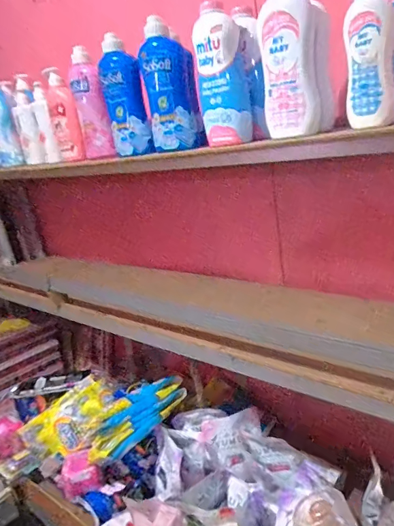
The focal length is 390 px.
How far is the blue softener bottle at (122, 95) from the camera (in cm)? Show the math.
Endpoints: (110, 32), (135, 156)
True span ≈ 26.2 cm
Apparent span = √((135 - 110)² + (156 - 32)²) = 126 px
Depth = focal length × true span / apparent span = 390 × 26.2 / 126 = 81.1 cm
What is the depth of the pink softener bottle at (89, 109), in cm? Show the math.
Endpoints: (75, 45), (102, 158)
True span ≈ 26.3 cm
Apparent span = √((102 - 75)² + (158 - 45)²) = 116 px
Depth = focal length × true span / apparent span = 390 × 26.3 / 116 = 88.4 cm
